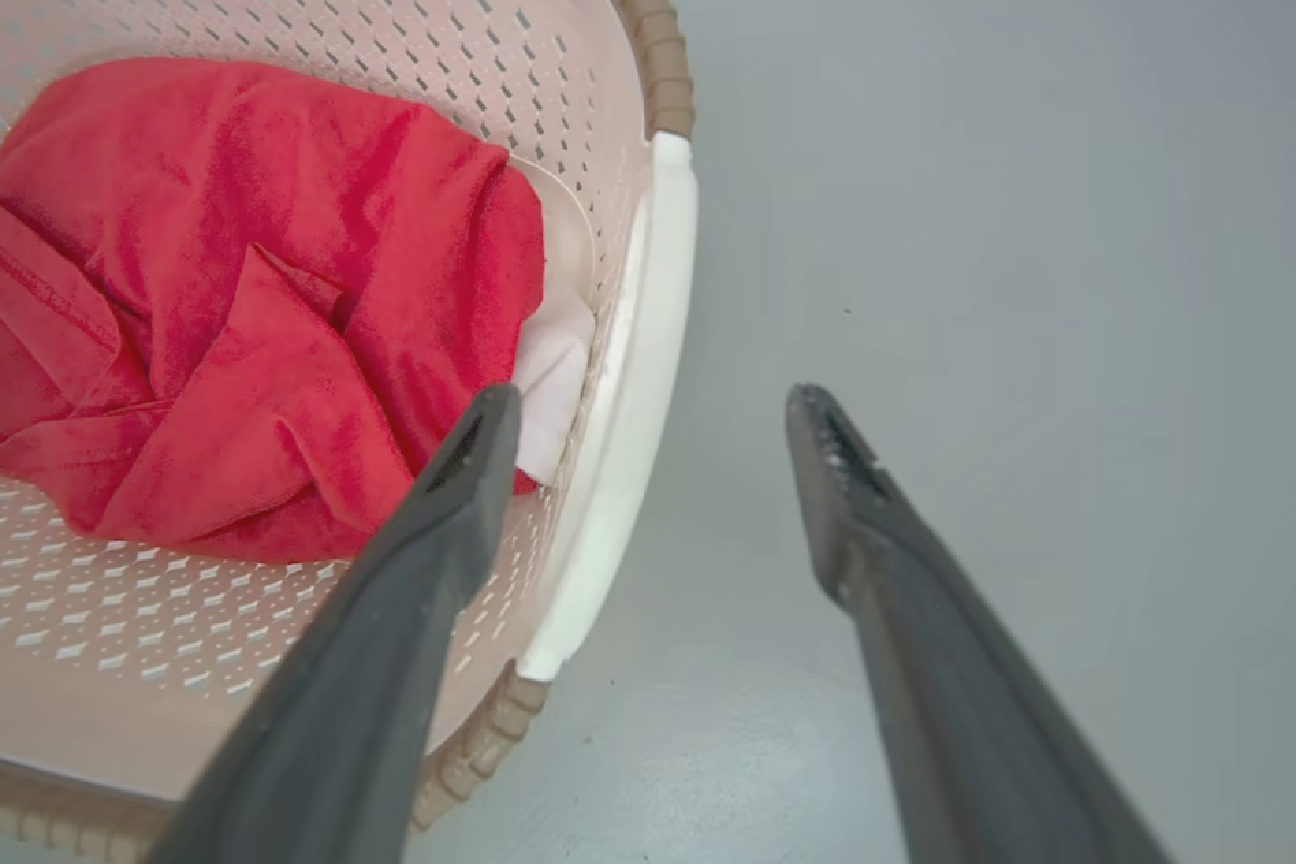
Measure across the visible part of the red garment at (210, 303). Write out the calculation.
Actual size ≈ 18.6 cm
Edge pixels: (149, 541), (272, 68)
Size in pixels = sqrt((272 - 149)^2 + (541 - 68)^2) = 489 px
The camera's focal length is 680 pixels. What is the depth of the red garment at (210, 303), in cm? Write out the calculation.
Depth = focal length * actual size / size in pixels = 680 * 18.6 / 489 = 25.9 cm
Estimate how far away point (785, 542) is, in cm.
31.1
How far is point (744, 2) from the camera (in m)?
0.336
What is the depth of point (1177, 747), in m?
0.298
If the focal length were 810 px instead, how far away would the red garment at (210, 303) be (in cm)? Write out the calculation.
Depth = focal length * actual size / size in pixels = 810 * 18.6 / 489 = 30.8 cm
